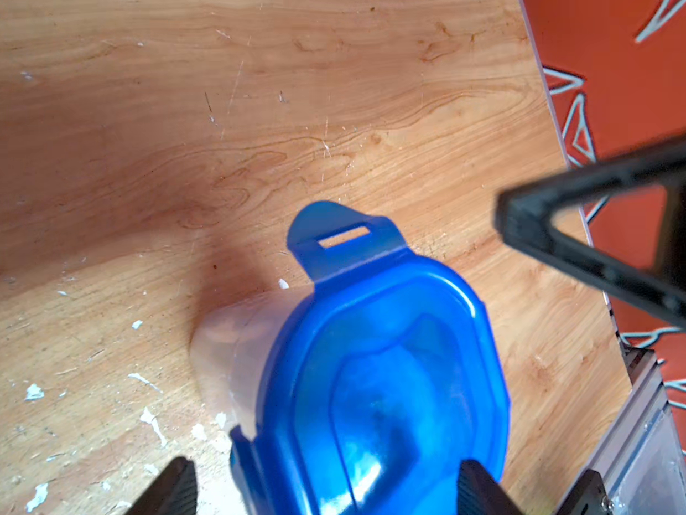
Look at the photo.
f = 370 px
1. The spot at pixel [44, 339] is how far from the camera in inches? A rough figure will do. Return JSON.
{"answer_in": 7}
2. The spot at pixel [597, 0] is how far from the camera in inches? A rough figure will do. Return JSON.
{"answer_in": 18}
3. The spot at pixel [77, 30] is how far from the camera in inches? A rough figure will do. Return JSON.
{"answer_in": 8}
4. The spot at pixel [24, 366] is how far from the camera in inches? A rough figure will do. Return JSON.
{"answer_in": 7}
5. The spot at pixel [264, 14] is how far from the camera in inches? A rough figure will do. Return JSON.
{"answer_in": 10}
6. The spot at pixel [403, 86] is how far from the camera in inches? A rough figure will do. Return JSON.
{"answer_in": 12}
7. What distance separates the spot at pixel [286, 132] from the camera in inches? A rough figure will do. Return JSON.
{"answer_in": 10}
